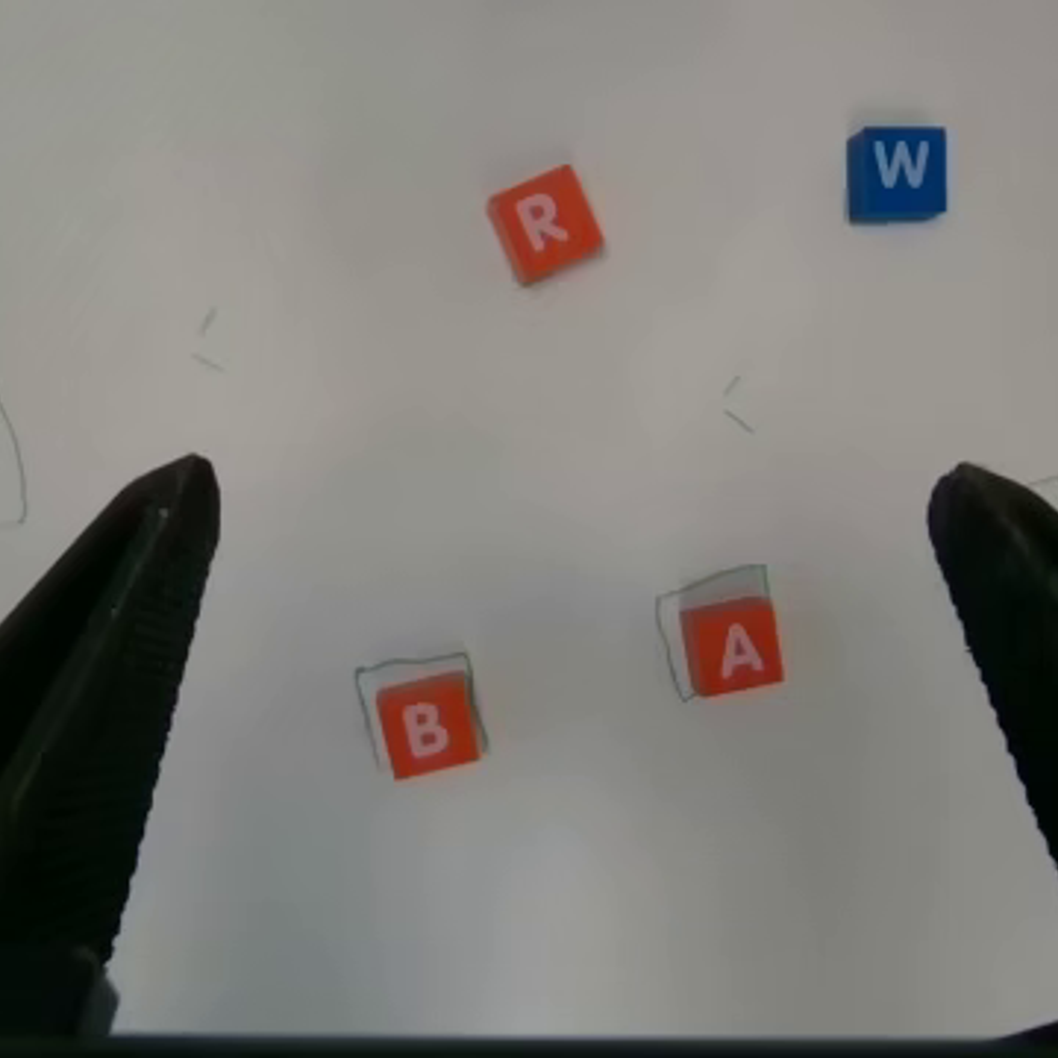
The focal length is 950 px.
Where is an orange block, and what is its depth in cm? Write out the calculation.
Location: (430, 733)
Endpoints: (382, 736), (471, 714)
Apparent span = √((471 − 382)² + (736 − 714)²) = 92 px
Physical span ≈ 3.1 cm
Depth = focal length × physical span ÷ apparent span = 950 × 3.1 ÷ 92 = 32.0 cm
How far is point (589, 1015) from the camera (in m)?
0.345
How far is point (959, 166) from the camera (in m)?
0.344
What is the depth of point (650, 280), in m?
0.335
